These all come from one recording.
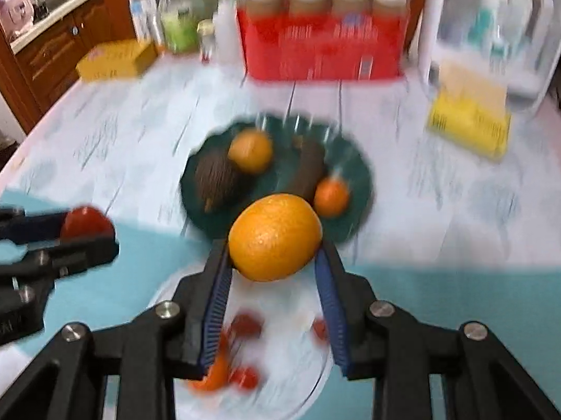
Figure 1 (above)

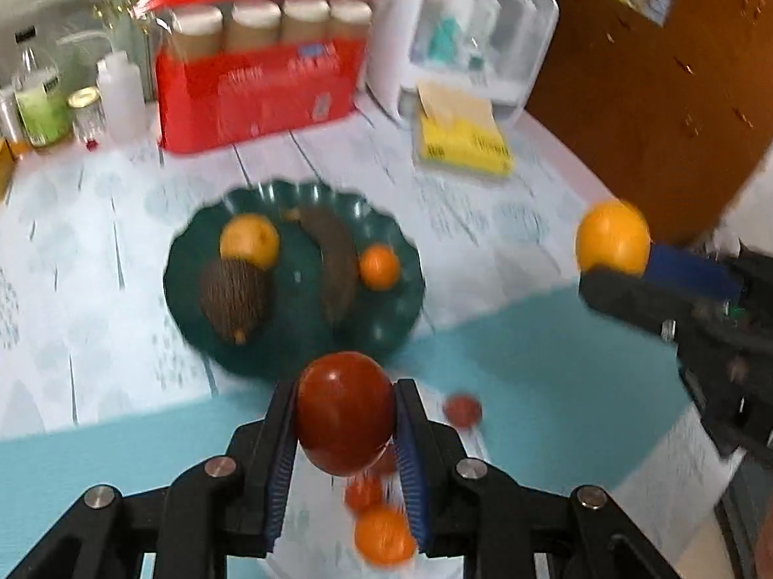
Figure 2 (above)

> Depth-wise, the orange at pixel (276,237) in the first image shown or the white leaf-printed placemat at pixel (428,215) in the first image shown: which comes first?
The nearer one is the orange.
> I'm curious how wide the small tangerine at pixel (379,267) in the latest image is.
I'd put it at 0.040 m.
